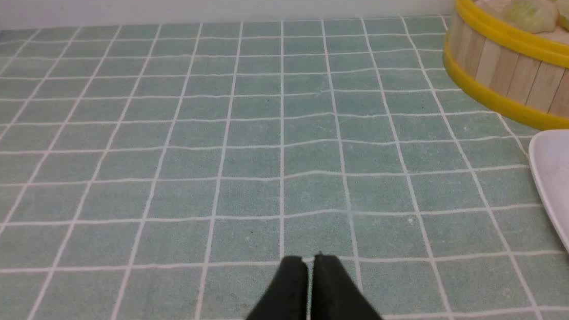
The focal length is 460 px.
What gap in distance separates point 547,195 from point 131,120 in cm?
33.4

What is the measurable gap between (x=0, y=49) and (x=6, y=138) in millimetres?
182

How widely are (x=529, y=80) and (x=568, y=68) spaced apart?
0.099 ft

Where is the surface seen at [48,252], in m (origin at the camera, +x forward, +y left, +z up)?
(0.301, 0.151, -0.060)

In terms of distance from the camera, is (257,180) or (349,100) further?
(349,100)

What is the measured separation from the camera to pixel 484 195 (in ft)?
1.070

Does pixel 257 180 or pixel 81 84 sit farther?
pixel 81 84

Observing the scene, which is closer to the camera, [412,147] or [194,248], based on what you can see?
[194,248]

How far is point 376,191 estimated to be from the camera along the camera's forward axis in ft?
1.097

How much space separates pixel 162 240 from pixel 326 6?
36.9 centimetres

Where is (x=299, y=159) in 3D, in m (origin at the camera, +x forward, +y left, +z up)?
(0.365, -0.012, 0.000)

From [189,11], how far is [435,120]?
0.322m

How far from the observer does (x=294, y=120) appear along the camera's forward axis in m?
0.407

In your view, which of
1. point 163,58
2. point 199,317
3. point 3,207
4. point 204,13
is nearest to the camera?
point 199,317

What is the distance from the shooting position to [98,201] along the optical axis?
337 mm

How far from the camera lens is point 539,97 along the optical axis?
1.221ft

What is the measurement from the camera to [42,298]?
27.5 cm

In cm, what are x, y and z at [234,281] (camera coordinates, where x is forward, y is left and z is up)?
(27.8, 3.0, -7.4)

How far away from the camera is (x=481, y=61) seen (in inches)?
15.82

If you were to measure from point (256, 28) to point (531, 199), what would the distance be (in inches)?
14.22

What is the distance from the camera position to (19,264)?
295mm

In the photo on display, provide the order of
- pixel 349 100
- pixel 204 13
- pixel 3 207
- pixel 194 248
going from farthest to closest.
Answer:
pixel 204 13 > pixel 349 100 > pixel 3 207 > pixel 194 248

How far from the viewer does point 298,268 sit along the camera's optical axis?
105 millimetres
